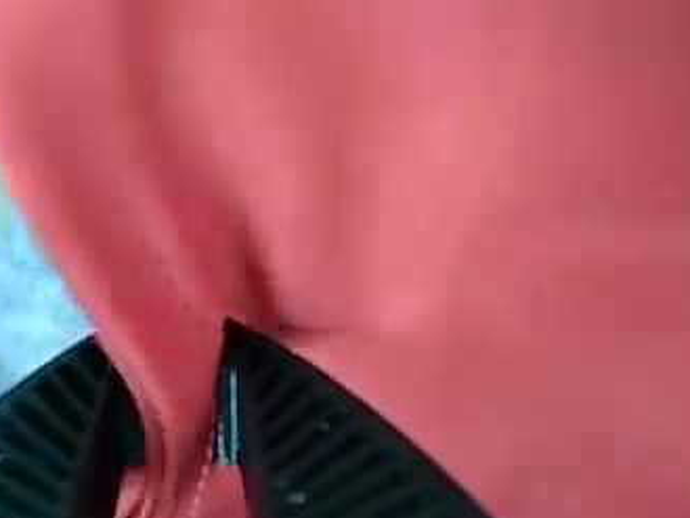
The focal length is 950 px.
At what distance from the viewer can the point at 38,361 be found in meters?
0.14

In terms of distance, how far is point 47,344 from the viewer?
14.2cm

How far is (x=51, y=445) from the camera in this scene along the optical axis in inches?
4.01

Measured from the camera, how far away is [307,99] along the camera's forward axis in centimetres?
12.6

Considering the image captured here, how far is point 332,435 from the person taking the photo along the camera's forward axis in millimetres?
106

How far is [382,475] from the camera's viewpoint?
10.0cm

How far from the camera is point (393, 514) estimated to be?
95 millimetres

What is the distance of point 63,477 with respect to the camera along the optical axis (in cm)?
9.7

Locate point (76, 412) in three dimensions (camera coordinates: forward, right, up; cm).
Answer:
(10.8, -3.1, -1.8)

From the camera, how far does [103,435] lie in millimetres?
109
